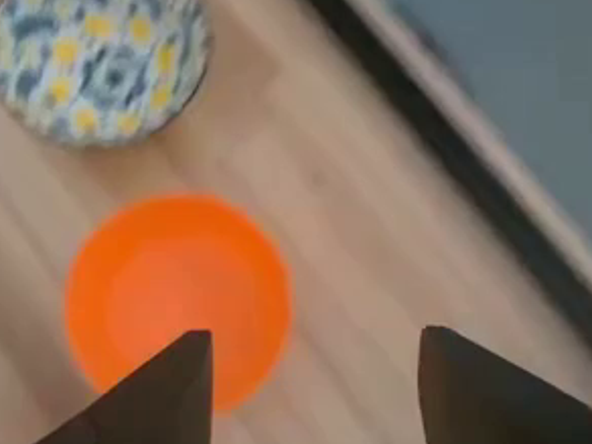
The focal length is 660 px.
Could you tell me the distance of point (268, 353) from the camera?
33.8cm

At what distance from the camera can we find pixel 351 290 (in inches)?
15.52

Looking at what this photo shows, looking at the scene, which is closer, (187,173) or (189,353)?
(189,353)

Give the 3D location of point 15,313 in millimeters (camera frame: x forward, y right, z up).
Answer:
(374, -165, -54)

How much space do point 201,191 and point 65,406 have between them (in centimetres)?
14.8

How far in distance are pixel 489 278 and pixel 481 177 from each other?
62mm

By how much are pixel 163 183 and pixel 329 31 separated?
14.5cm

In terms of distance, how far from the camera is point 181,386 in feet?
0.26

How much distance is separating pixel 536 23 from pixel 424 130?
3.938 ft

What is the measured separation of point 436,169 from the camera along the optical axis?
41.6 centimetres

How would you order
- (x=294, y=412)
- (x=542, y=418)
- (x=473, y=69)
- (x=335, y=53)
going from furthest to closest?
(x=473, y=69), (x=335, y=53), (x=294, y=412), (x=542, y=418)

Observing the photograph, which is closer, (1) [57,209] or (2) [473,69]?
(1) [57,209]

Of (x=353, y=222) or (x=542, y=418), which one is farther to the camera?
(x=353, y=222)

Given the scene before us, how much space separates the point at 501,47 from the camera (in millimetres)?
1448

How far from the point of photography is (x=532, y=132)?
4.630 ft

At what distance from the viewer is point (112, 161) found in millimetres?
399

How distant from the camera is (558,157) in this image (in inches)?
55.30

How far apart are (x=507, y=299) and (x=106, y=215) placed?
24.7 cm

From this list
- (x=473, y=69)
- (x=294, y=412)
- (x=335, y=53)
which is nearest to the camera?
(x=294, y=412)

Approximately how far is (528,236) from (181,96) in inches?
8.71

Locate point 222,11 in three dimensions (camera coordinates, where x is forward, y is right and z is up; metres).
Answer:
(0.426, -0.048, 0.136)

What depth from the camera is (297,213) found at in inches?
15.81

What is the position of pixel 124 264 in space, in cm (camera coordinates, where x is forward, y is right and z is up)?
(37.9, -10.0, -2.5)
